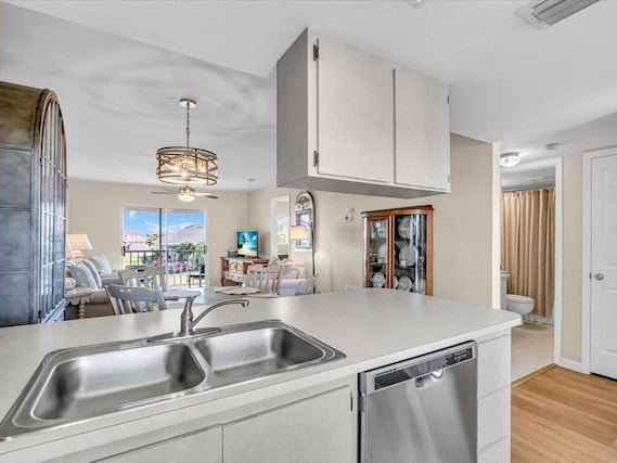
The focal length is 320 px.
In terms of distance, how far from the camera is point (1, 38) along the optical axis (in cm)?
182

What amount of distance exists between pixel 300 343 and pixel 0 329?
1.25 meters

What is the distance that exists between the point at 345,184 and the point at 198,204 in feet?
22.5

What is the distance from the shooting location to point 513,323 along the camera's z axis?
1562 millimetres

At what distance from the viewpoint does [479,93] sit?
1.91m

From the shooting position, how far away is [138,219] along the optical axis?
746 cm

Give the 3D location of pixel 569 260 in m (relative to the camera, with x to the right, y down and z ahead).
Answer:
(2.69, 0.30, 3.17)

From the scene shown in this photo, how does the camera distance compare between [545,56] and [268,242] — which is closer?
[545,56]

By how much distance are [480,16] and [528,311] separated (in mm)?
4465

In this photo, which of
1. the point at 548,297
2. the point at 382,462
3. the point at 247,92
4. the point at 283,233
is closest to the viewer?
the point at 382,462

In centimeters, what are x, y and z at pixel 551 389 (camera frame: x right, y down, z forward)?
(211, 138, 269)

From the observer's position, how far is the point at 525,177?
421cm

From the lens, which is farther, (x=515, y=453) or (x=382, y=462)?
(x=515, y=453)

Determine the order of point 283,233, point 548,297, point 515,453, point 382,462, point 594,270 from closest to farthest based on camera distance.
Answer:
1. point 382,462
2. point 515,453
3. point 594,270
4. point 548,297
5. point 283,233

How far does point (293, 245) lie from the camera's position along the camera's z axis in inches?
259

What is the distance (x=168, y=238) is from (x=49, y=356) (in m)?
7.13

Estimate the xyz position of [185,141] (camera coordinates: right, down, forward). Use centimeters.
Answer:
(-142, -105, 379)

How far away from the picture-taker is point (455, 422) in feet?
4.27

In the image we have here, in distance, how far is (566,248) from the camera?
319 cm

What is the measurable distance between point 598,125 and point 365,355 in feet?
8.87

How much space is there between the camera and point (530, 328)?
14.8 feet

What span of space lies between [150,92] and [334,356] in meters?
2.47

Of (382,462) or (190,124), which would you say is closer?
(382,462)
